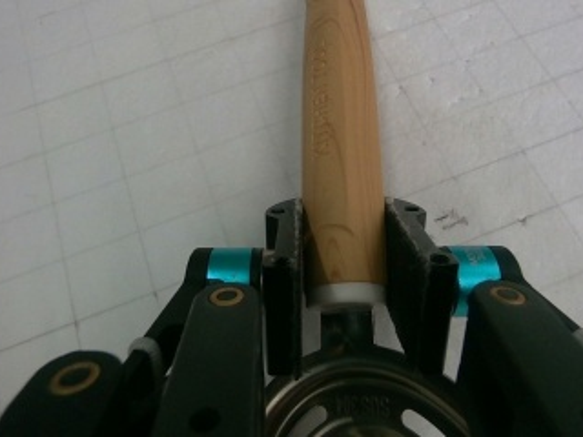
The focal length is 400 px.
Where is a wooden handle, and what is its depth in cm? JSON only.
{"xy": [341, 195], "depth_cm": 8.6}
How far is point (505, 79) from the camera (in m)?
0.132
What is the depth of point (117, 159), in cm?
12.9
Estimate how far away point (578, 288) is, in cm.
10.9
